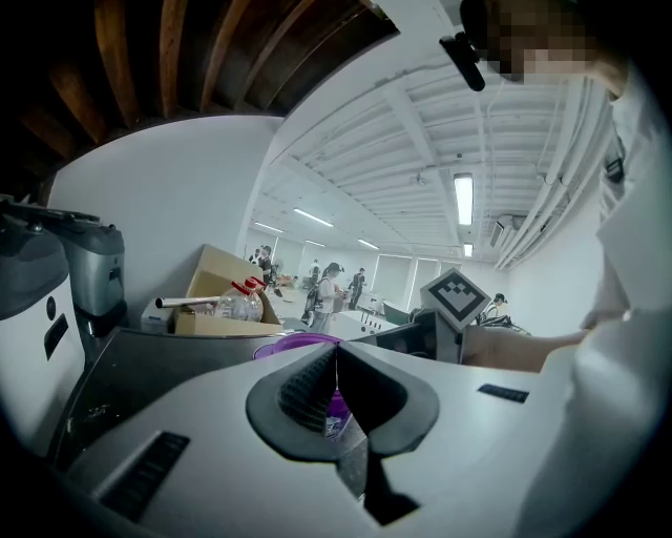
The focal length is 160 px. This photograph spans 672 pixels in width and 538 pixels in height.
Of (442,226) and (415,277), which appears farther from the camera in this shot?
(415,277)

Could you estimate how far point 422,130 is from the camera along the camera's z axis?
3.367ft

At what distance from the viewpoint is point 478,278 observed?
3371 millimetres

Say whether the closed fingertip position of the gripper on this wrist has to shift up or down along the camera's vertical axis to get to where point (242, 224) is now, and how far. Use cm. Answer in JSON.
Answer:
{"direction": "up", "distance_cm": 41.7}

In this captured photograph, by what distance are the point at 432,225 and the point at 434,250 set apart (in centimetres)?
125.7

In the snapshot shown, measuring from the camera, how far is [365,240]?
477.9cm

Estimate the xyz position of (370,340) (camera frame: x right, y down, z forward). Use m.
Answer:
(0.041, 0.086, 0.168)

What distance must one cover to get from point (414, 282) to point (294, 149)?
14.056 feet

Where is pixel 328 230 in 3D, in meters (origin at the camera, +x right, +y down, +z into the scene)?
(-0.193, -1.071, 4.793)

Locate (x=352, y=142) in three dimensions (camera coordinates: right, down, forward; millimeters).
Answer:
(209, -1442, 1581)

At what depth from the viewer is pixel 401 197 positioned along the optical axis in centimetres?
252.9

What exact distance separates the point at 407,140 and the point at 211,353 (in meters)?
2.185

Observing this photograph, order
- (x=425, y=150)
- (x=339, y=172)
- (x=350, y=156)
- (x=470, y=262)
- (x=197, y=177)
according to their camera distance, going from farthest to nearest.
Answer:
(x=470, y=262), (x=339, y=172), (x=350, y=156), (x=425, y=150), (x=197, y=177)

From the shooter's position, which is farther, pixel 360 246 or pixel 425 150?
pixel 360 246

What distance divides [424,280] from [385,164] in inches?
136.83

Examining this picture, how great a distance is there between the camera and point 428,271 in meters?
4.185

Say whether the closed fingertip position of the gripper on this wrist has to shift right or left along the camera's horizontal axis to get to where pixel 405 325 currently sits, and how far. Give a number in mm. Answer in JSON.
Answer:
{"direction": "right", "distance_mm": 72}

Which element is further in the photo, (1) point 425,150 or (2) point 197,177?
(1) point 425,150

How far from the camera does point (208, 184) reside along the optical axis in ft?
3.212

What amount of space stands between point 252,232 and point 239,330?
566.7 cm

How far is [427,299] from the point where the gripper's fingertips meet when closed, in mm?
113

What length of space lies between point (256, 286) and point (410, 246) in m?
4.456

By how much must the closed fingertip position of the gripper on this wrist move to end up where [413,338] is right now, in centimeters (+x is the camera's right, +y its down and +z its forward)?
(7.8, 2.7, 4.5)

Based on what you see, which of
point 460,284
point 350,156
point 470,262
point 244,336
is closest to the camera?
point 460,284

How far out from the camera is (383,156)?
5.554ft

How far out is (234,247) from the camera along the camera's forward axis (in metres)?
1.251

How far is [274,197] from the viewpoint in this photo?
354.3 centimetres
